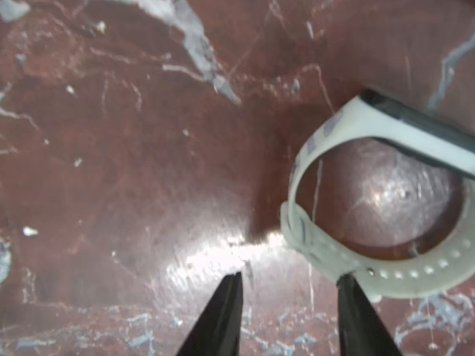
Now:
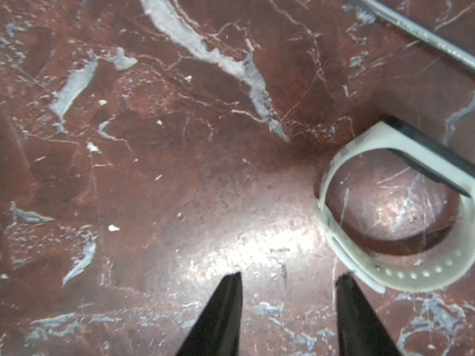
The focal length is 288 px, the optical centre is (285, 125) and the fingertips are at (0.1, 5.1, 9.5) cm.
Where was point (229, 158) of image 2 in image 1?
[166, 131]
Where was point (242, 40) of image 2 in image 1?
out of view
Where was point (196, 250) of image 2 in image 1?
[137, 251]
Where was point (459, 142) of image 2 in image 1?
[460, 89]
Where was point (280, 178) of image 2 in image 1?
[234, 153]
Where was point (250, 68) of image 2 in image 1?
[181, 7]
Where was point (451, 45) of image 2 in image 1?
out of view
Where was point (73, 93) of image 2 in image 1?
out of view
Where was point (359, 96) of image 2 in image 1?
[327, 36]
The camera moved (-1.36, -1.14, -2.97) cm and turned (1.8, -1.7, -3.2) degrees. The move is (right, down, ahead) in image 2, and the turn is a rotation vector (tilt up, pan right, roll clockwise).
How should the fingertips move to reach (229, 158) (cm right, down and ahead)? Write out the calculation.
Same point in image 1: (166, 131)
Lens distortion: small
With the camera's turn undone = (166, 131) rotated by (-1.8, 1.7, 3.2) degrees = (175, 134)
Parallax in x = 175 - 229 = -54 px
Pixels from centre = 175 - 285 = -110 px
Depth = (focal length · move right - pixels from centre · move ahead) / parallax = (288 · (-1.36) - (-110) · (-2.97)) / (-54) = (-391.68 - 326.7) / (-54) = -718.38 / (-54) = 13.3 cm
Right of the camera = (x - centre x) · depth / focal length = (229 - 285) · 13.3 / 288 = -2.6 cm
Down from the camera = (y - centre y) · depth / focal length = (158 - 125) · 13.3 / 288 = 1.5 cm
Offset = (right, down, depth) - fingertips = (-2.6, 1.5, 13.3) - (0.1, 5.1, 9.5) = (-2.7, -3.6, 3.8) cm
Would the fingertips close on that exact spot? no
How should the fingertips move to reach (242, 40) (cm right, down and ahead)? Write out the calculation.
Same point in image 1: out of view, so can't triangulate
Depth by eye ≈ 12.3 cm
Right of the camera ≈ -1.8 cm
Down from the camera ≈ -3.4 cm
Offset = (right, down, depth) - fingertips = (-1.8, -3.4, 12.3) - (0.1, 5.1, 9.5) = (-1.9, -8.5, 2.8) cm
Would the fingertips close on that exact spot? no
